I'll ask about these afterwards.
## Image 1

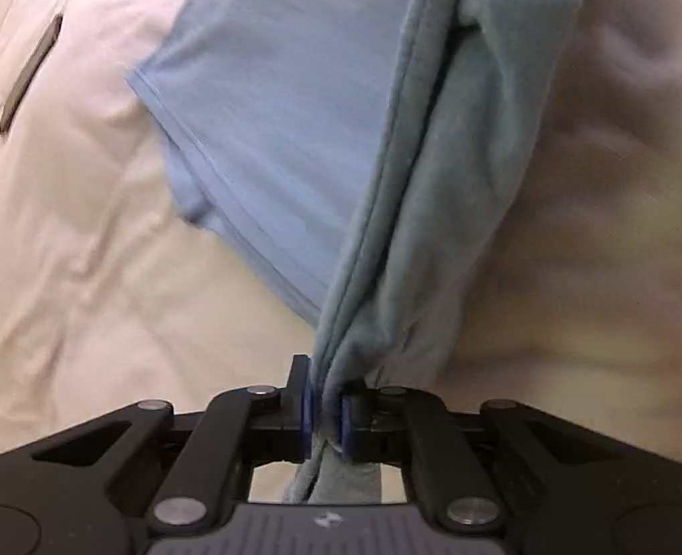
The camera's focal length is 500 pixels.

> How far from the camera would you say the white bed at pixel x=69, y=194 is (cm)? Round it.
43
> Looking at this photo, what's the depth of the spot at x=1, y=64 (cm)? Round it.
63
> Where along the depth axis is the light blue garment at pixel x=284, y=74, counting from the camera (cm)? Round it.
32
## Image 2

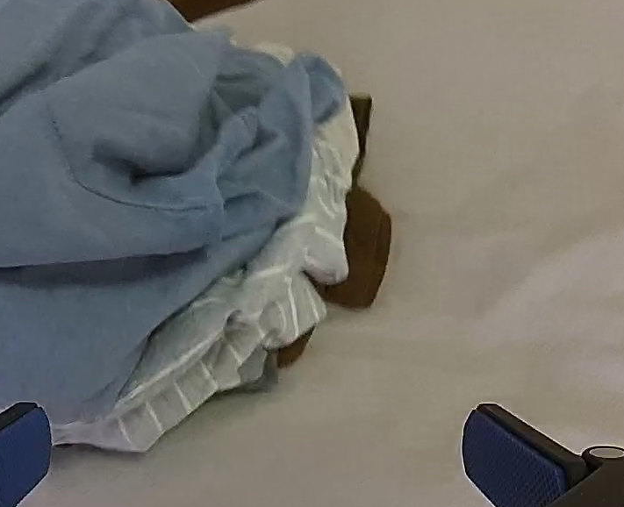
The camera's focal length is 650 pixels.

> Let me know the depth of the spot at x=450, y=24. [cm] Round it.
58
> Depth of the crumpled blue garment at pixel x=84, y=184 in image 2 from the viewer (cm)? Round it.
25
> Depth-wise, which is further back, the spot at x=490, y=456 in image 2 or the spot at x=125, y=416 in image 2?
spot at x=125, y=416 in image 2
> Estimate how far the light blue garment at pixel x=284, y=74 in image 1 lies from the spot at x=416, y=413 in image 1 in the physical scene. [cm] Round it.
29
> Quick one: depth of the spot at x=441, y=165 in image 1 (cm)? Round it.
12
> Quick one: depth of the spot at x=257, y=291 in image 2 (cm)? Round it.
32
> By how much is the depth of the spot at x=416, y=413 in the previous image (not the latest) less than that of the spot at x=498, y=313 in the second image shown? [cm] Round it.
33
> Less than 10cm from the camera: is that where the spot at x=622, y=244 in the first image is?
nope
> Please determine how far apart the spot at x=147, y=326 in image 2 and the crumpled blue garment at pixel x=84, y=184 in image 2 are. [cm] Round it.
7
